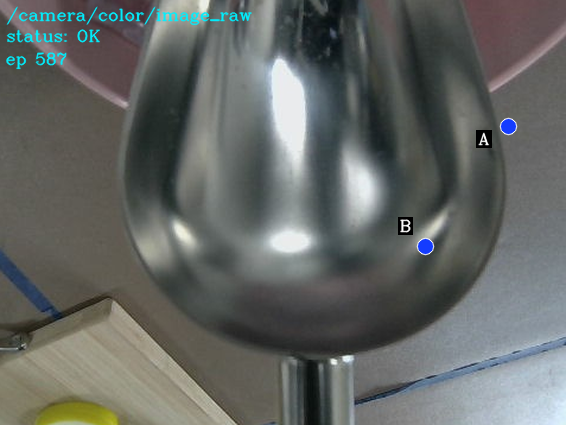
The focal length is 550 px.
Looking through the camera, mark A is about 30.4 centimeters away.
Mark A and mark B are 22.8 centimeters apart.
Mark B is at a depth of 10.4 centimeters.
